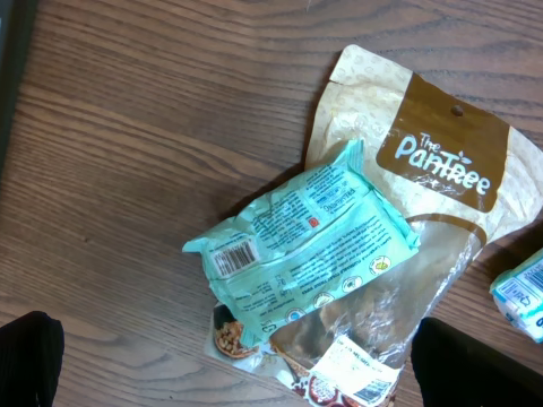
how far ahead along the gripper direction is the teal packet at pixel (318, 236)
Counting only the direction the gripper points, the teal packet at pixel (318, 236) is ahead of the jaw tips by 0.114 m.
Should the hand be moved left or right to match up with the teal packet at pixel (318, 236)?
Compared with the jaws, the teal packet at pixel (318, 236) is off to the right.
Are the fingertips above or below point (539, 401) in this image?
The fingertips appear above point (539, 401) in the image.
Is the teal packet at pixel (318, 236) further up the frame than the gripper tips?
Yes.
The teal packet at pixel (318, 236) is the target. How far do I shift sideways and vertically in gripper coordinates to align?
To line the gripper up with the teal packet at pixel (318, 236) in its own frame, it should move 0.050 m to the right and 0.039 m down.
